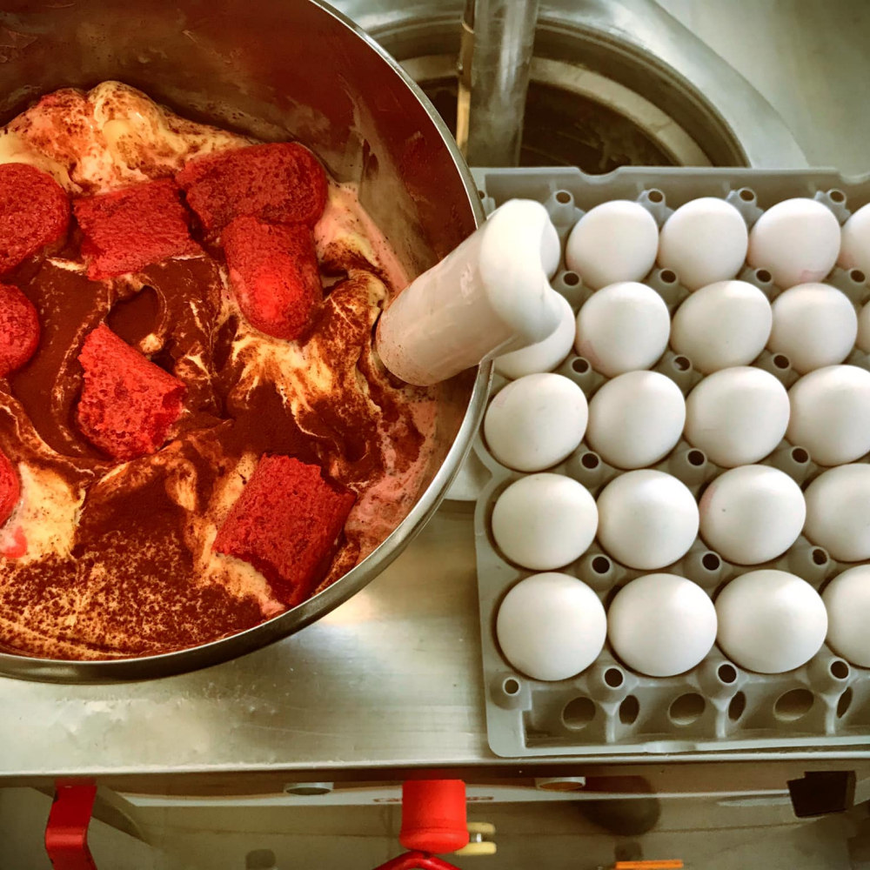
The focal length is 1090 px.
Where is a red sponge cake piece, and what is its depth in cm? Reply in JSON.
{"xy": [256, 185], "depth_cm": 47.3}
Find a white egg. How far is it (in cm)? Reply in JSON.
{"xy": [551, 626], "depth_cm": 42.5}
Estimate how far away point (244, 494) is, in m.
0.422
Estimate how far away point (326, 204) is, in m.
0.490
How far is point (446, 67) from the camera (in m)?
0.562
